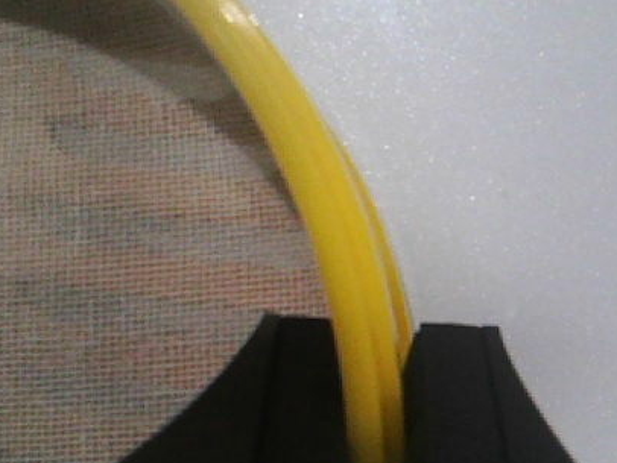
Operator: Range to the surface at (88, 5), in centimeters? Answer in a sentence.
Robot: Measured from the camera, the surface at (88, 5) is 15.6 centimeters away.
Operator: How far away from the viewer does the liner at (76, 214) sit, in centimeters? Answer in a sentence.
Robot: The distance between the lens and the liner at (76, 214) is 16.0 centimeters.
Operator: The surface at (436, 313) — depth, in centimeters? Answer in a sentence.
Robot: In this image, the depth of the surface at (436, 313) is roughly 16.0 centimeters.
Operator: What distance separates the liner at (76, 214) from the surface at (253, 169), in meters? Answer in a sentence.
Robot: Taking depth into account, the liner at (76, 214) and the surface at (253, 169) are 0.038 meters apart.
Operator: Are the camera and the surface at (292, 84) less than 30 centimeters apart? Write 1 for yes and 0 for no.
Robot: 1
